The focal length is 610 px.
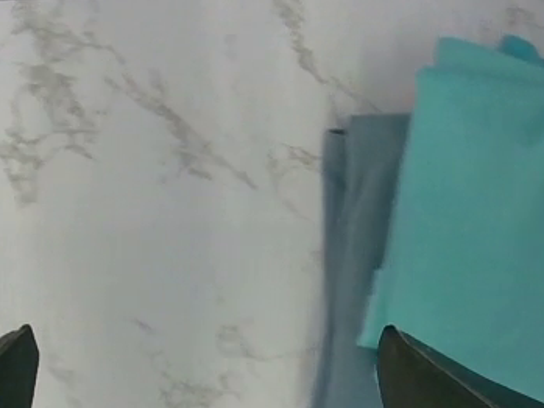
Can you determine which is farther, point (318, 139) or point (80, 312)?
point (318, 139)

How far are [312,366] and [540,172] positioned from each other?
0.541ft

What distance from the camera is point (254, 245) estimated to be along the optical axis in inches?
14.89

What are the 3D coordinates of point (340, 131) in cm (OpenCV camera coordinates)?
(4.2, -4.5, 39.4)

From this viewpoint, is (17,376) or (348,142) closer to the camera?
(17,376)

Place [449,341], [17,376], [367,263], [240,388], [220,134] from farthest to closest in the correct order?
[220,134]
[240,388]
[367,263]
[449,341]
[17,376]

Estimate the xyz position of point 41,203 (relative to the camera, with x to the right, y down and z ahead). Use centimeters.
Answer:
(-14.4, -0.1, 37.0)

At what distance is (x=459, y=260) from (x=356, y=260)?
63 millimetres

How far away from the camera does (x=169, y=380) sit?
35.6 centimetres

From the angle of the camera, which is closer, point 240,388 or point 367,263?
point 367,263

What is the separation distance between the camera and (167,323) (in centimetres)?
36.3

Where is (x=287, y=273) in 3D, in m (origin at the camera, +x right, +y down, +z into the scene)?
(0.009, 0.043, 0.377)

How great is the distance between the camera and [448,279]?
11.52 inches

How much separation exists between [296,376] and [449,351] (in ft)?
0.350

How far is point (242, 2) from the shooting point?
41.0 cm

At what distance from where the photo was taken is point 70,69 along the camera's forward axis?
1.278 feet

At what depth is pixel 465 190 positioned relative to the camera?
0.299 metres

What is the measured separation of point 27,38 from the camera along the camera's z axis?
39.1 centimetres

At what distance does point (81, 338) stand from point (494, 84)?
0.868ft

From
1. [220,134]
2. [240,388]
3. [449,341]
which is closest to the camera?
[449,341]

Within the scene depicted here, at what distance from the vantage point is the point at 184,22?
0.404 meters

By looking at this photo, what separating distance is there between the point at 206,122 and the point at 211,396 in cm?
17.1

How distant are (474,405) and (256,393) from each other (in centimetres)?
27.9
